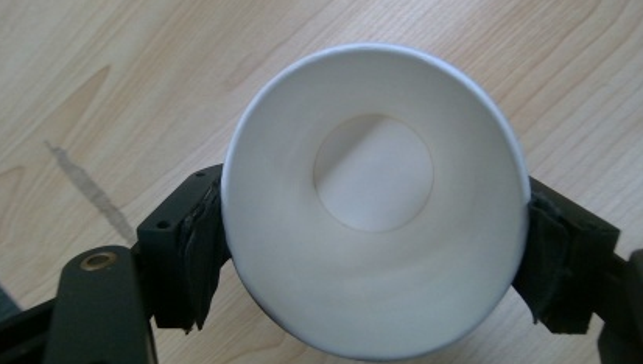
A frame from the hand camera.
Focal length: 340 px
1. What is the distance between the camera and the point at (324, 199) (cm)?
15.4 cm.
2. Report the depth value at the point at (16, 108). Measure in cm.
17.8 cm.
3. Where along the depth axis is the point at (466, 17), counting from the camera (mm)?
153 mm.
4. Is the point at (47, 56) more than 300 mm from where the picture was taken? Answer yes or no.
No.
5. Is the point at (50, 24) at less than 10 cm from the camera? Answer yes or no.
No.
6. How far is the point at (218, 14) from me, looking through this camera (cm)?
16.5 cm.
